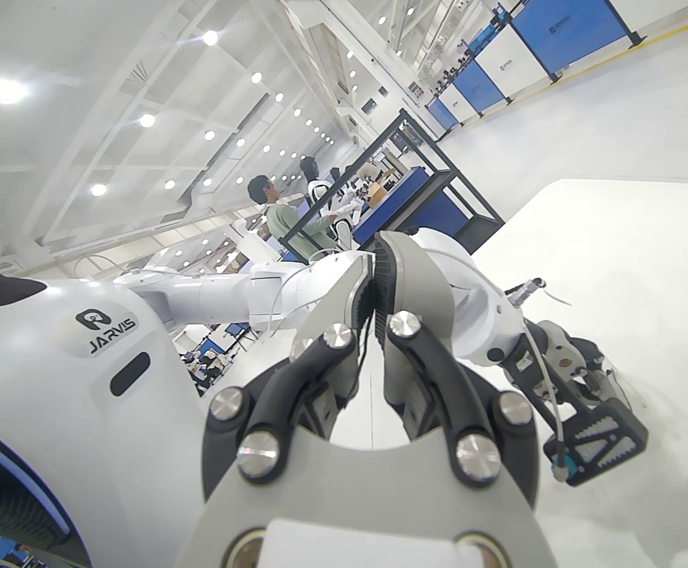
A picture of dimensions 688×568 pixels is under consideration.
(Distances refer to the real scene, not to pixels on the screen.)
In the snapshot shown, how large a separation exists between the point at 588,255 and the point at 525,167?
2593 millimetres

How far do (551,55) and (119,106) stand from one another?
5.16 m

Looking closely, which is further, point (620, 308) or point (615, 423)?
point (620, 308)

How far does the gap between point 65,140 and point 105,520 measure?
417.0 cm

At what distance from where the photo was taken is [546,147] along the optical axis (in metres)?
2.45

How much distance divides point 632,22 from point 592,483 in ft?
13.23

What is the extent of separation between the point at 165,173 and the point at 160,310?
5.53 metres

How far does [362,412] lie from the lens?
2.077 ft

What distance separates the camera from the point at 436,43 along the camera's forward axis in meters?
4.99

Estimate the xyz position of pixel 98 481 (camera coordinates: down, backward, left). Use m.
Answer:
(0.211, -0.317, 0.261)

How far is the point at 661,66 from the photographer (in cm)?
178.4

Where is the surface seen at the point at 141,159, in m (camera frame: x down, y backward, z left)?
(-1.841, -4.251, 3.026)

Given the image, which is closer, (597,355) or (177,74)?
(597,355)

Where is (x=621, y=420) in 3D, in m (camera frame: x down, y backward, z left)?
(0.093, -0.186, -0.186)

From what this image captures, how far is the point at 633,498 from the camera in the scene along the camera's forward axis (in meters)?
0.24

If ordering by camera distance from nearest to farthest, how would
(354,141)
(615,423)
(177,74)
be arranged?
1. (615,423)
2. (177,74)
3. (354,141)

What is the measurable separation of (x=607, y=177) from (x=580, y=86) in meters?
2.11

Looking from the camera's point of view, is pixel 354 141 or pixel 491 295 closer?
pixel 491 295

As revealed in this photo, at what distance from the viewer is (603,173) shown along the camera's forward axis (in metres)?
1.64

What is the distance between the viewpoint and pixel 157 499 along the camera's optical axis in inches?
14.42

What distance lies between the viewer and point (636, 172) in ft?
4.71

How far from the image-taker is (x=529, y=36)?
3.02 meters

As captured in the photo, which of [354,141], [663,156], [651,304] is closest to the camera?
[651,304]
